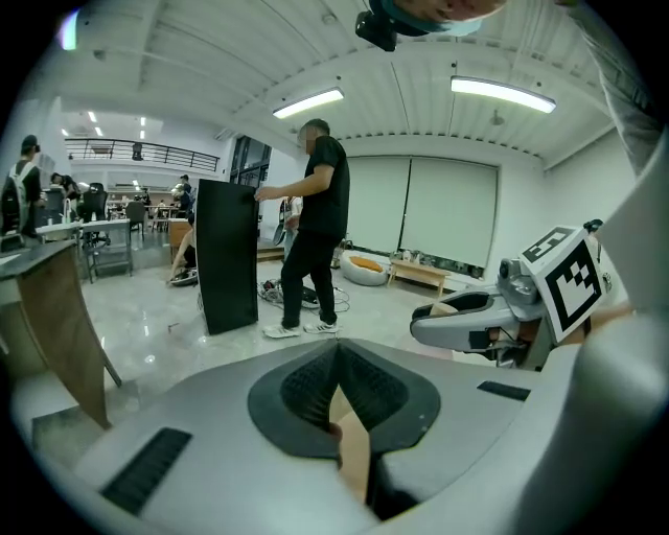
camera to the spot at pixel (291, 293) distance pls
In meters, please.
1.040 meters

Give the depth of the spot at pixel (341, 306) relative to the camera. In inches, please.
69.2 inches

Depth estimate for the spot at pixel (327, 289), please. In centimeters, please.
120.6 centimeters

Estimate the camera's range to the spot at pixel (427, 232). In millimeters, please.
2946 millimeters

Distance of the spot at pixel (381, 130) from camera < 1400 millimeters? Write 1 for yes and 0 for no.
0

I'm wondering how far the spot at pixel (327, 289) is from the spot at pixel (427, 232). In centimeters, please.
275.3 centimeters

